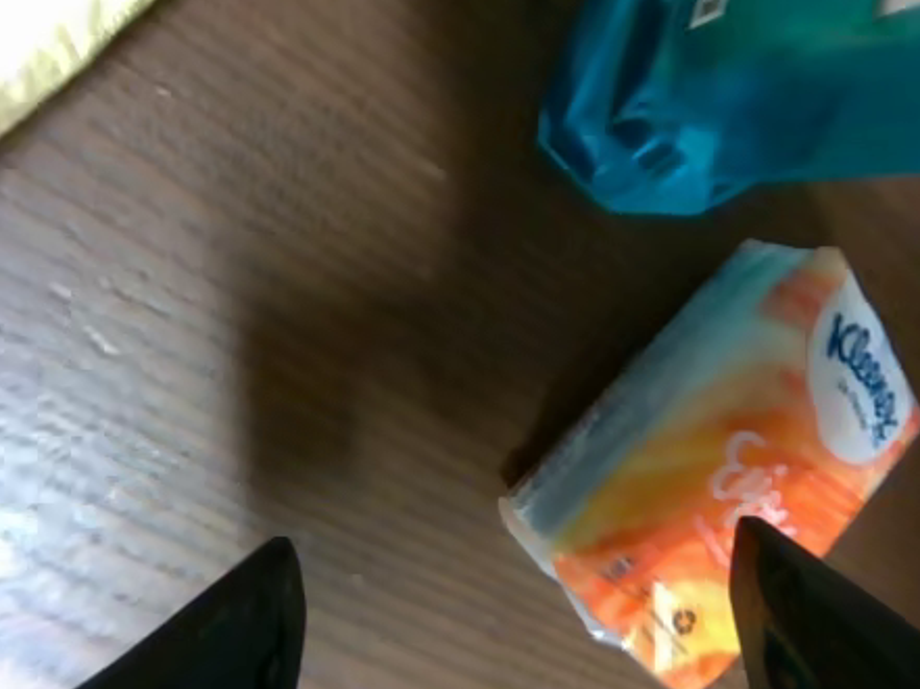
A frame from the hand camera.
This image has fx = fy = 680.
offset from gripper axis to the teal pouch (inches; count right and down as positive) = 1, -3
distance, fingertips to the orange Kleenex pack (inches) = 2
